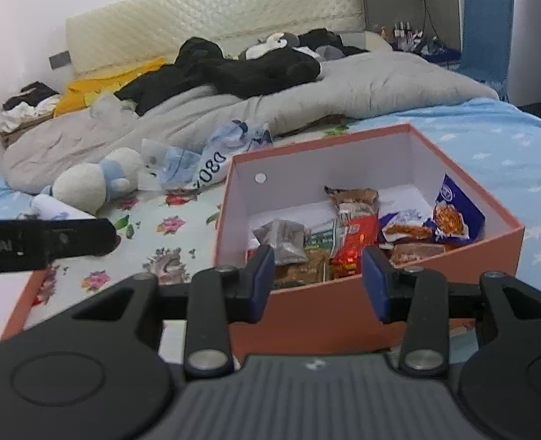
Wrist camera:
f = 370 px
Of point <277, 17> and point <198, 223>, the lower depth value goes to point <198, 223>.
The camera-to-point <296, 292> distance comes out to 31.1 centimetres.
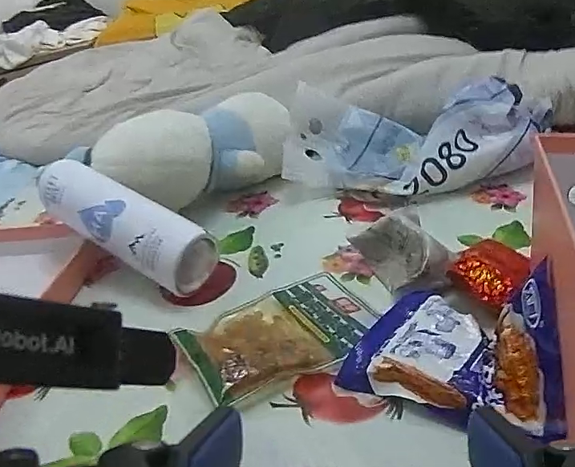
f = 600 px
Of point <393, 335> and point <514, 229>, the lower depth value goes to point <393, 335>.
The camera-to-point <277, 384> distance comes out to 38.9 centimetres.
